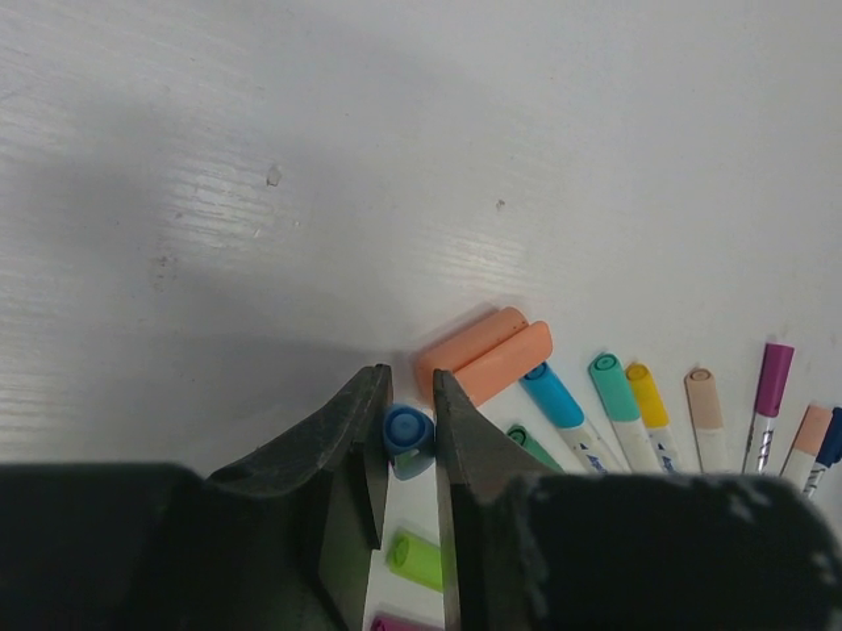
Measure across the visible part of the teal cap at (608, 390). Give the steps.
Actual span ≈ 1.3 cm
Opposite edges: (598, 395), (627, 383)
Span in pixels = √((627 − 598)² + (395 − 383)²) = 31 px
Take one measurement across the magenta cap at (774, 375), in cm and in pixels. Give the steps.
Actual span ≈ 4.2 cm
Opposite edges: (766, 416), (781, 344)
Span in pixels = √((781 − 766)² + (416 − 344)²) = 74 px
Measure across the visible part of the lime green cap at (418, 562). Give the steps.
Actual span ≈ 1.4 cm
Opposite edges: (411, 580), (427, 541)
Span in pixels = √((427 − 411)² + (580 − 541)²) = 42 px
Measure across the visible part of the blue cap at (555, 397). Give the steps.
Actual span ≈ 1.2 cm
Opposite edges: (541, 408), (566, 390)
Span in pixels = √((566 − 541)² + (408 − 390)²) = 31 px
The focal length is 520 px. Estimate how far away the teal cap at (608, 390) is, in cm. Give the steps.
Depth = focal length × actual span / span in pixels = 520 × 1.3 / 31 = 21.8 cm
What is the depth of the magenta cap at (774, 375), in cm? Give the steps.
Depth = focal length × actual span / span in pixels = 520 × 4.2 / 74 = 29.5 cm
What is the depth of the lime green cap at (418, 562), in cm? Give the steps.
Depth = focal length × actual span / span in pixels = 520 × 1.4 / 42 = 17.3 cm
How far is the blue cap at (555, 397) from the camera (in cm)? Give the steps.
Depth = focal length × actual span / span in pixels = 520 × 1.2 / 31 = 20.1 cm
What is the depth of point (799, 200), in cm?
27.0
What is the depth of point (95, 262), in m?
0.117
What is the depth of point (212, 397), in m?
0.137
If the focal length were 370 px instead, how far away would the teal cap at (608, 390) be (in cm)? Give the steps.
Depth = focal length × actual span / span in pixels = 370 × 1.3 / 31 = 15.5 cm
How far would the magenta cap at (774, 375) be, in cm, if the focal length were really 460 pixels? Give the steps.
Depth = focal length × actual span / span in pixels = 460 × 4.2 / 74 = 26.1 cm
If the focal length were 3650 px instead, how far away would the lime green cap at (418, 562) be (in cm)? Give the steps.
Depth = focal length × actual span / span in pixels = 3650 × 1.4 / 42 = 121.7 cm
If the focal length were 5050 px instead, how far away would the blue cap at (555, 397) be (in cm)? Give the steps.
Depth = focal length × actual span / span in pixels = 5050 × 1.2 / 31 = 195.5 cm
